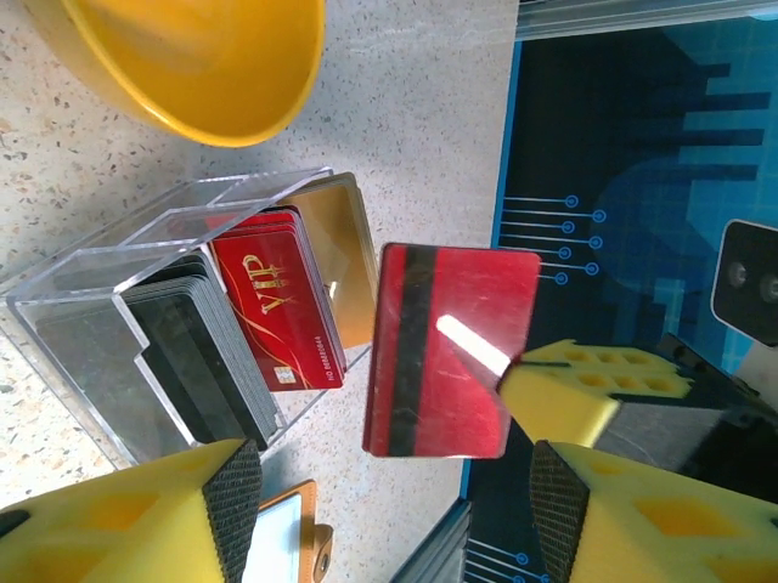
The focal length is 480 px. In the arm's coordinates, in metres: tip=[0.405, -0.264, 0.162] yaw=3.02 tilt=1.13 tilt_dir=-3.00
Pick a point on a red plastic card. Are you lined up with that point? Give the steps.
Red plastic card: at (274, 304)
Going straight down, the gripper lands at: (2, 346)
Gap right in the image ≈ 0.068 m
Gap up in the image ≈ 0.005 m
Image right, in the arm's axes = (cos(yaw), sin(yaw)) = (cos(3.02), sin(3.02)) = (-0.993, 0.121)
Image up, in the arm's axes = (-sin(yaw), cos(yaw)) = (-0.121, -0.993)
Move = gap right * image right + gap up * image up = 0.068 * (-0.993, 0.121) + 0.005 * (-0.121, -0.993) = (-0.068, 0.003) m
Target = tip + move = (0.405, -0.264) + (-0.068, 0.003) = (0.337, -0.261) m
Distance to move = sqrt((-0.068)^2 + 0.003^2) = 0.068 m
Lined up (within 0.02 m)? 0.068 >= 0.02, so no
